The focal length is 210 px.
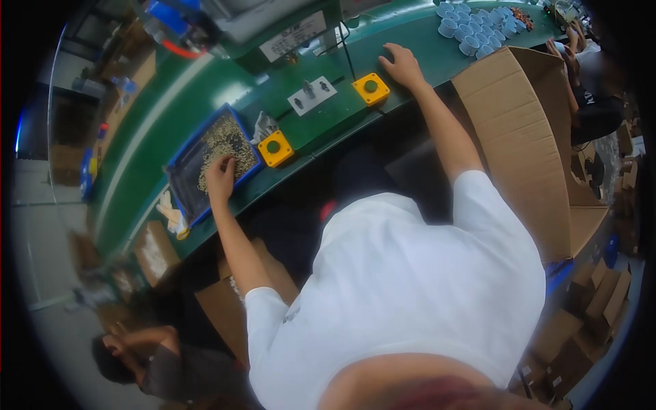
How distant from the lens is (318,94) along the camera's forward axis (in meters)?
0.42

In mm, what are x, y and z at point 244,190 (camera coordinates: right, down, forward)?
(-229, -43, 514)

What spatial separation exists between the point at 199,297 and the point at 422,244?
95.8cm

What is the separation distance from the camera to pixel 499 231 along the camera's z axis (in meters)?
0.19

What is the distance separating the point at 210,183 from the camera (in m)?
0.45

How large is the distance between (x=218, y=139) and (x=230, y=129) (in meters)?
0.05

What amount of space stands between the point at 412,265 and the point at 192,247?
652mm

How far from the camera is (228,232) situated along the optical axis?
17.70 inches

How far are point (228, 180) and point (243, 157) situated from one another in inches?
3.24

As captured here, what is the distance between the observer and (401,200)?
0.55m

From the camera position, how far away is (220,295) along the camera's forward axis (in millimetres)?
845

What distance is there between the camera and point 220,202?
1.483 ft

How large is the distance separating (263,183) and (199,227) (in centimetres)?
27.1

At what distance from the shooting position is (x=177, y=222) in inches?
21.64

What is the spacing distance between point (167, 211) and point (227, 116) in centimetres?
37.7

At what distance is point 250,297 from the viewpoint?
40.7 centimetres

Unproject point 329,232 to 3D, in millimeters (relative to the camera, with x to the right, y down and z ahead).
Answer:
(-9, 64, 530)

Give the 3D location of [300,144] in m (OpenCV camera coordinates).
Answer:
(-0.072, -0.138, 0.444)
